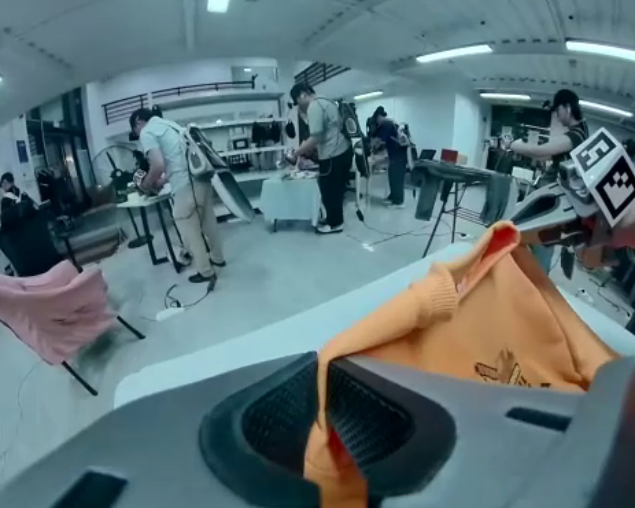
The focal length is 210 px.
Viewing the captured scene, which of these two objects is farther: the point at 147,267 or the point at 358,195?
the point at 358,195

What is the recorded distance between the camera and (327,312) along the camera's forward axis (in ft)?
1.07

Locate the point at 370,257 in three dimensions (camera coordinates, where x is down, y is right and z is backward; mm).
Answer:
(33, 521, -1978)

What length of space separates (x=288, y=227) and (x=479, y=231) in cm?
254.1

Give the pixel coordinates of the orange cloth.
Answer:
(333, 489)

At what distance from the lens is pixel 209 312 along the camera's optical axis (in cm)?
137.7

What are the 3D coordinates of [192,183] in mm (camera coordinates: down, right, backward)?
(-513, -905, -1324)

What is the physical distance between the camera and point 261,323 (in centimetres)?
131.2

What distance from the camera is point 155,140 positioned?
110.6cm

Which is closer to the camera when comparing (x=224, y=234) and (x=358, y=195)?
(x=224, y=234)

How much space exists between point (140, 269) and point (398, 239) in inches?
114.74

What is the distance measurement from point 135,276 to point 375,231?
2.76m

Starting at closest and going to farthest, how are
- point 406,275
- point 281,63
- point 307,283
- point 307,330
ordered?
point 307,330 → point 406,275 → point 307,283 → point 281,63

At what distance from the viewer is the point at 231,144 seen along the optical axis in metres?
2.69

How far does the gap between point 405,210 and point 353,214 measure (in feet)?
2.97

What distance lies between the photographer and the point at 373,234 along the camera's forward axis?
7.939 ft

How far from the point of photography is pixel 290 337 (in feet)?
0.94

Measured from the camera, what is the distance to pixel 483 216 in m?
0.92
